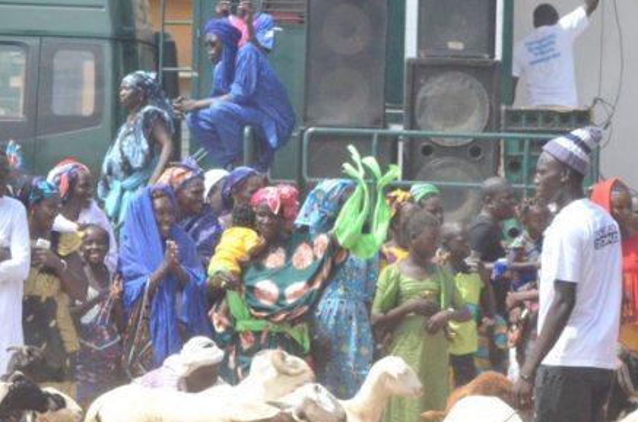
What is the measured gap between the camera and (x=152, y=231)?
40.1ft

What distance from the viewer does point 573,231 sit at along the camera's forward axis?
379 inches

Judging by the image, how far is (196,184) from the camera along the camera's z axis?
12.5 metres

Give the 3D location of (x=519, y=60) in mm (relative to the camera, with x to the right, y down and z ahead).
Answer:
(1542, -1158, 17476)

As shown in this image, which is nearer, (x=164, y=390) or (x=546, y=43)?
(x=164, y=390)

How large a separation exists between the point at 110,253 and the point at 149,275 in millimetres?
857

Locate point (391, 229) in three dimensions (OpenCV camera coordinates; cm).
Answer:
(42, 11, 1294)

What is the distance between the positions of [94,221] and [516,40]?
19.5 feet

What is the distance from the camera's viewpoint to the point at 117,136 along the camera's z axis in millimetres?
14415

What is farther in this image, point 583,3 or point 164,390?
point 583,3

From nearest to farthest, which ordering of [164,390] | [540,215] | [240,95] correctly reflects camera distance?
1. [164,390]
2. [540,215]
3. [240,95]

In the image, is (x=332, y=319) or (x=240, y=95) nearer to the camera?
(x=332, y=319)

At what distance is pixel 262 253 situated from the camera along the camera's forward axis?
39.1ft

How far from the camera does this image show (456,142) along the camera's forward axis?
15203 mm

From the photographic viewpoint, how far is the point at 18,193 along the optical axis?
40.3ft

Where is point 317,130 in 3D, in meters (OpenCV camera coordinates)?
(-0.01, -0.54, 15.12)

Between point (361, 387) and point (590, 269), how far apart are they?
249cm

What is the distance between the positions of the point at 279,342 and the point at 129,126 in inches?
87.4

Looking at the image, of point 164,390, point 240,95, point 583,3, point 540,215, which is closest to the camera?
point 164,390

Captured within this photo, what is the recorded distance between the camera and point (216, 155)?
1540 centimetres

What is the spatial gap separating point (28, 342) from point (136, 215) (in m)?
0.91

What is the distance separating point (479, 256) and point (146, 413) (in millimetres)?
3284

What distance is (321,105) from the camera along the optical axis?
51.0ft
